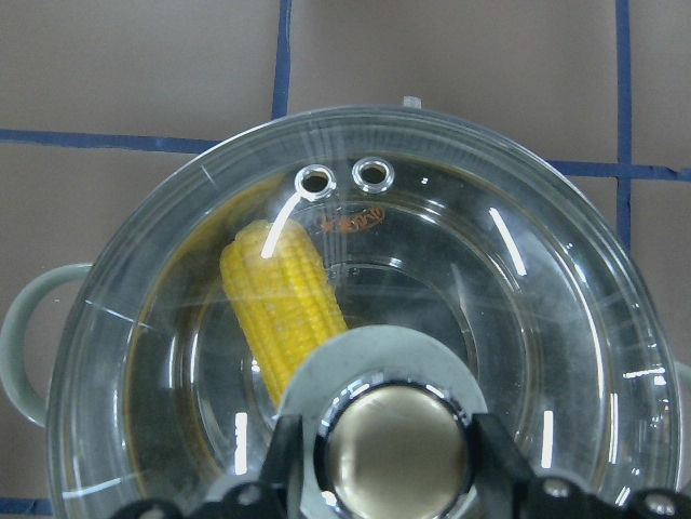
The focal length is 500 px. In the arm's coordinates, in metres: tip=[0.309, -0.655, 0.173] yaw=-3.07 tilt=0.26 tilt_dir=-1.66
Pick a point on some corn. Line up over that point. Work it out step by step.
Corn: pixel (282, 297)
Going straight down, the gripper lands at: (384, 440)
Offset right in the picture ≈ -0.038 m
Offset up in the picture ≈ 0.051 m
Picture right, in the arm's axes = (cos(yaw), sin(yaw)) = (cos(-3.07), sin(-3.07)) = (-0.997, -0.072)
Picture up, in the arm's axes = (-sin(yaw), cos(yaw)) = (0.072, -0.997)
Move = offset right × picture right + offset up × picture up = -0.038 × (-0.997, -0.072) + 0.051 × (0.072, -0.997) = (0.042, -0.048) m
New position = tip + move = (0.309, -0.655) + (0.042, -0.048) = (0.351, -0.703) m
Length of the move = √(0.042² + (-0.048)²) = 0.064 m
Already lined up (within 0.02 m)? 0.064 ≥ 0.02, so no
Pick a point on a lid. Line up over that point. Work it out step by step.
Lid: pixel (418, 248)
Going straight down, the gripper lands at: (384, 440)
Offset right in the picture ≈ 0.030 m
Offset up in the picture ≈ 0.077 m
Picture right, in the arm's axes = (cos(yaw), sin(yaw)) = (cos(-3.07), sin(-3.07)) = (-0.997, -0.072)
Picture up, in the arm's axes = (-sin(yaw), cos(yaw)) = (0.072, -0.997)
Move = offset right × picture right + offset up × picture up = 0.030 × (-0.997, -0.072) + 0.077 × (0.072, -0.997) = (-0.024, -0.079) m
New position = tip + move = (0.309, -0.655) + (-0.024, -0.079) = (0.285, -0.734) m
Length of the move = √((-0.024)² + (-0.079)²) = 0.083 m
Already lined up (within 0.02 m)? 0.083 ≥ 0.02, so no
